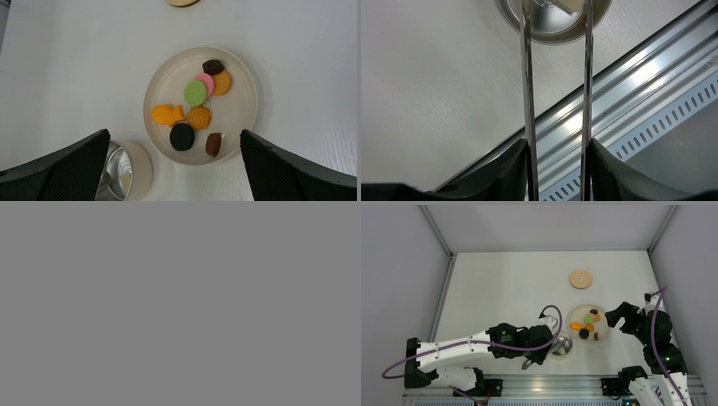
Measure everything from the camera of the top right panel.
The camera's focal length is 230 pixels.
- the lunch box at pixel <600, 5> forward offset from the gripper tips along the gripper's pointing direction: 0.162 metres
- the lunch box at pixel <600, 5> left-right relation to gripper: right
